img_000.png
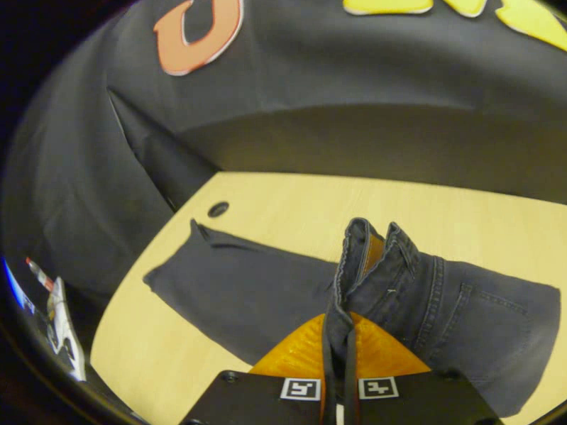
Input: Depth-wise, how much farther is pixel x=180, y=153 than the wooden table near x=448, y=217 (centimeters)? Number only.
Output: 31.1
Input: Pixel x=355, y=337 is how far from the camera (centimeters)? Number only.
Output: 9.3
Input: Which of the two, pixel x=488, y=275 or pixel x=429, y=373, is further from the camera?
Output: pixel x=488, y=275
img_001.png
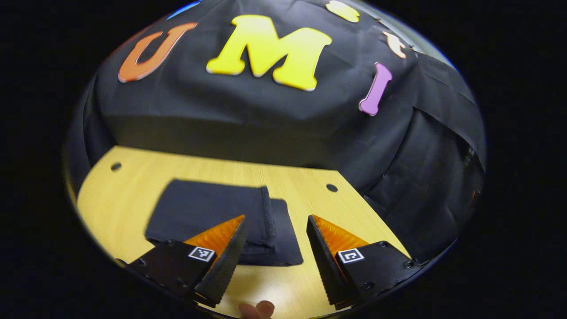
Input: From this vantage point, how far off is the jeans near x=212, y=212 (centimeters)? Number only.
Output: 27.4
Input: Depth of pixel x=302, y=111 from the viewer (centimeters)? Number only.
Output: 42.5
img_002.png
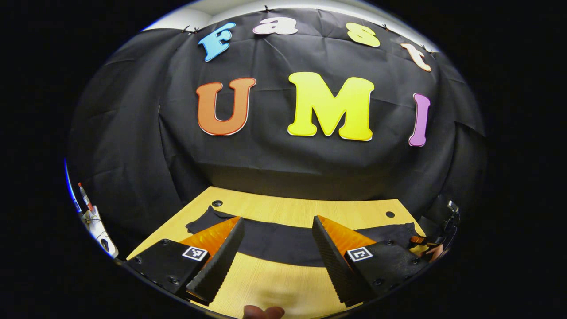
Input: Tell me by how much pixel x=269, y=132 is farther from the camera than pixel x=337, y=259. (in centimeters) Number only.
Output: 49.2
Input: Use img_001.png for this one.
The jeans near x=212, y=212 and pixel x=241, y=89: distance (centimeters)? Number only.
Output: 37.2
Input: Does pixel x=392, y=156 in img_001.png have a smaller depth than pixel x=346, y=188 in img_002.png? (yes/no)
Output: no
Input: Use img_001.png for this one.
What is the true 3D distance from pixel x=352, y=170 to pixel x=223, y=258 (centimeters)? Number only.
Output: 76.5
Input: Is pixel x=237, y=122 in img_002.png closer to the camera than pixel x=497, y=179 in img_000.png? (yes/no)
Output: no
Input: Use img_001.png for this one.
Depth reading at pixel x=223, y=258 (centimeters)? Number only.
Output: 6.6
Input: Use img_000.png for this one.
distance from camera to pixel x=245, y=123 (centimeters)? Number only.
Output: 40.3
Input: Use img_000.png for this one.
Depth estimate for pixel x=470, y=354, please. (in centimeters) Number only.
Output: 10.3
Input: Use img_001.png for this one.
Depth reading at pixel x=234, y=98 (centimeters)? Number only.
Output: 35.2
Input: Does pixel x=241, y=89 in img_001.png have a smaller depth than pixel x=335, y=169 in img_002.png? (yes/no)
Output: yes
